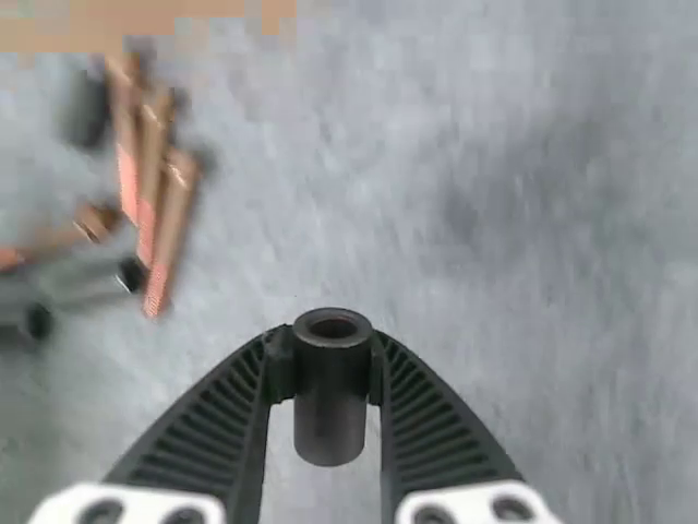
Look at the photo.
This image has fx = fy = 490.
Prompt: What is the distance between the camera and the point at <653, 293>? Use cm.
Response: 21.1 centimetres.

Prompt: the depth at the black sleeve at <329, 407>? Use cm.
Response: 12.3 centimetres.

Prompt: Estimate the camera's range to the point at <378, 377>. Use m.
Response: 0.118 metres.

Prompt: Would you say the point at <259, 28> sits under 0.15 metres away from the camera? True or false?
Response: False.

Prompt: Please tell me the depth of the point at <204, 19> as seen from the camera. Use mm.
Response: 228 millimetres.

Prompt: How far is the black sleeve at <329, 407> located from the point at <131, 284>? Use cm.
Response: 14.1 centimetres.

